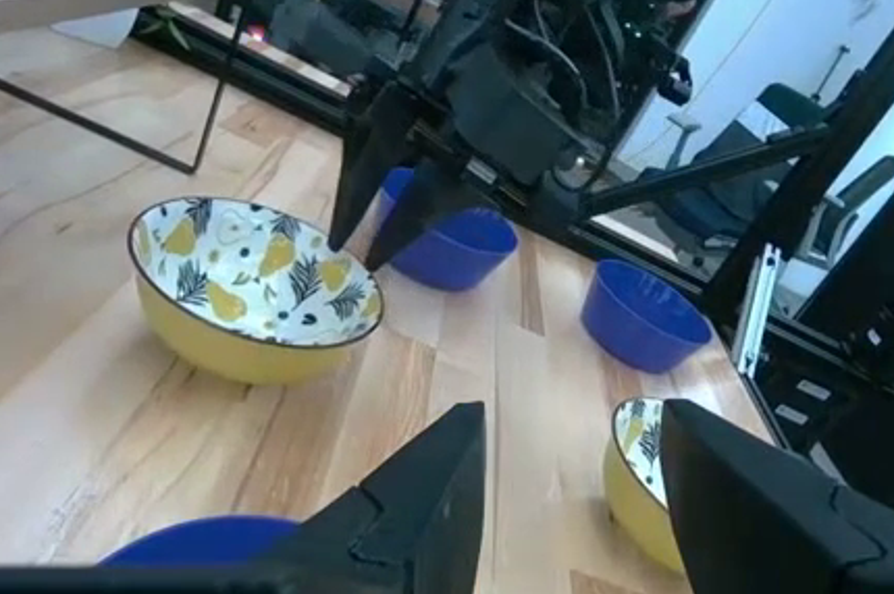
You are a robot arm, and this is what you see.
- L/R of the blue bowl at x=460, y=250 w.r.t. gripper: left
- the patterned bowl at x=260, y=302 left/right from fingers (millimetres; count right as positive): -152
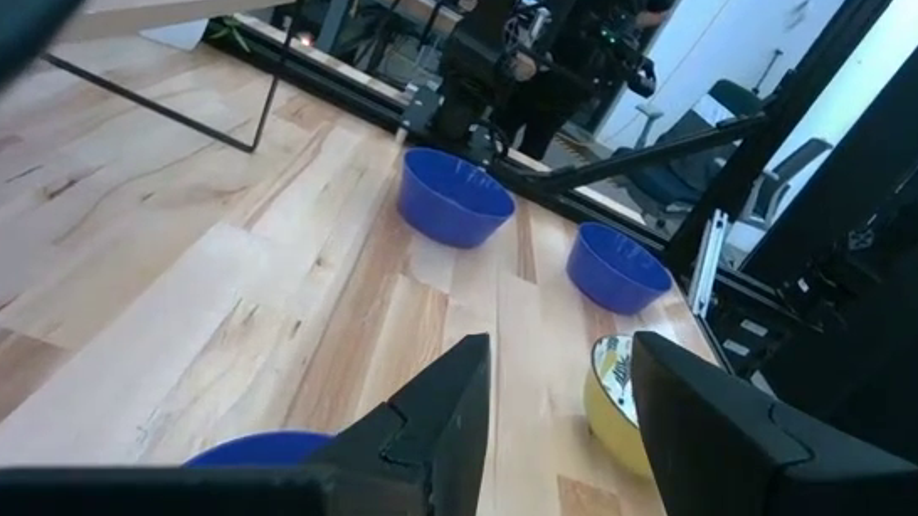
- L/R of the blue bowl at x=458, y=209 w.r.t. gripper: left
